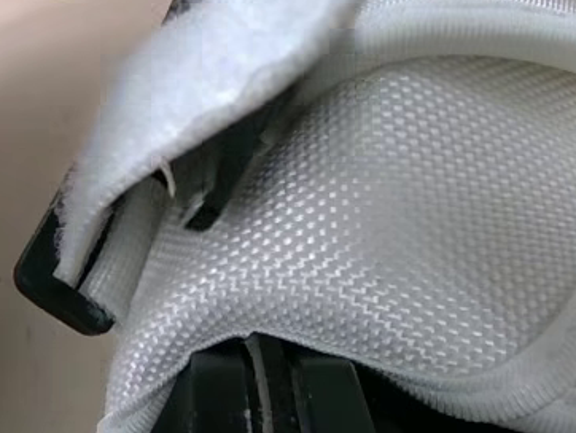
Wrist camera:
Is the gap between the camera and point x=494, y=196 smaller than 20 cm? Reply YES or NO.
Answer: YES
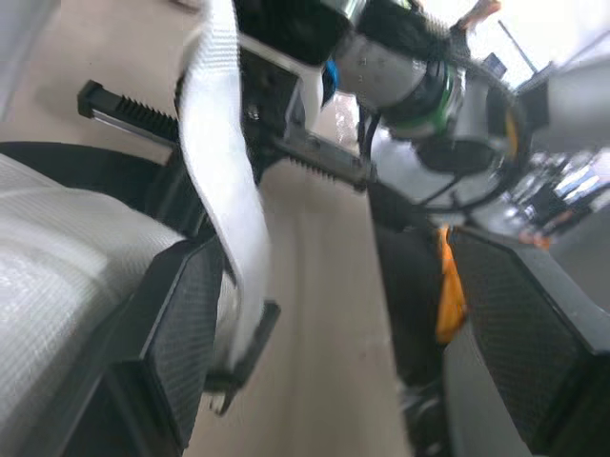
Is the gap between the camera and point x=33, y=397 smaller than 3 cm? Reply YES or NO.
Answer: NO
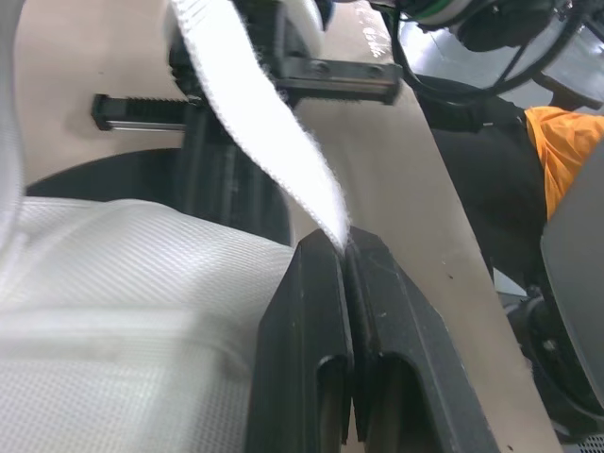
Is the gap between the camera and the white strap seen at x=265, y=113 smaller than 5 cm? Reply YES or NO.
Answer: NO
